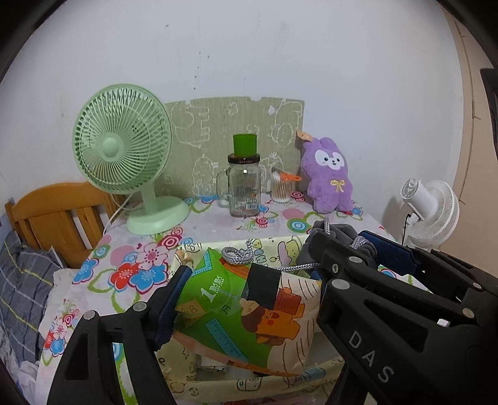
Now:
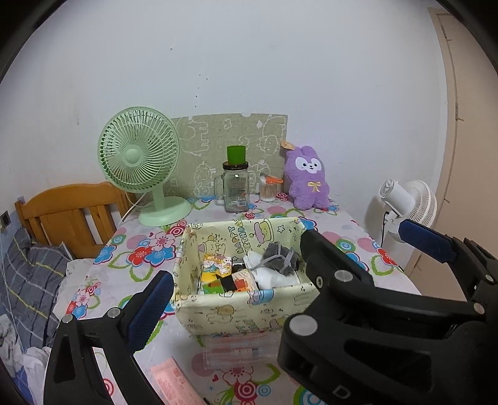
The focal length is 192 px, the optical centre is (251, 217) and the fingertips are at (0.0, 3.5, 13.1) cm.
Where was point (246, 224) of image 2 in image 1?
[266, 244]
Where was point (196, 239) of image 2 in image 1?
[193, 265]
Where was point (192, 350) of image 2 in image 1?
out of view
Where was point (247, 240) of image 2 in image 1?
[267, 266]
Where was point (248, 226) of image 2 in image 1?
[269, 247]
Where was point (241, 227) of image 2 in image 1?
[259, 249]
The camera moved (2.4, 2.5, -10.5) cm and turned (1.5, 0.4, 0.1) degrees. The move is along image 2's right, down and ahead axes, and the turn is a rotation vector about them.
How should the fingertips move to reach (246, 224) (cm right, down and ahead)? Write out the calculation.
Same point in image 1: (266, 244)
Lens distortion: small
Corrected for the turn = (266, 244) rotated by (-1.5, -0.4, -0.1) degrees = (265, 249)
Parallax in y = 249 - 224 = 25 px
Pixels from centre = 249 - 217 = 32 px
Depth = (focal length · move down - pixels from centre · move ahead) / parallax = (192 · 2.5 - 32 · (-10.5)) / 25 = (480 - (-336)) / 25 = 816 / 25 = 32.6 cm
Right of the camera = (x - centre x) · depth / focal length = (246 - 251) · 32.6 / 192 = -0.8 cm
Down from the camera = (y - centre y) · depth / focal length = (224 - 217) · 32.6 / 192 = 1.2 cm
Offset = (right, down, depth) - fingertips = (-0.8, 1.2, 32.6) - (0.0, 3.5, 13.1) = (-0.8, -2.3, 19.5) cm
Would closing now pinch that exact spot? no
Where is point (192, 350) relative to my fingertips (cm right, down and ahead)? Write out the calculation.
Same point in image 1: out of view, so can't triangulate
Depth by eye ≈ 20.9 cm
Right of the camera ≈ -8.1 cm
Down from the camera ≈ 18.2 cm
Offset = (right, down, depth) - fingertips = (-8.1, 18.2, 20.9) - (0.0, 3.5, 13.1) = (-8.1, 14.7, 7.8) cm
Would closing now pinch that exact spot? no
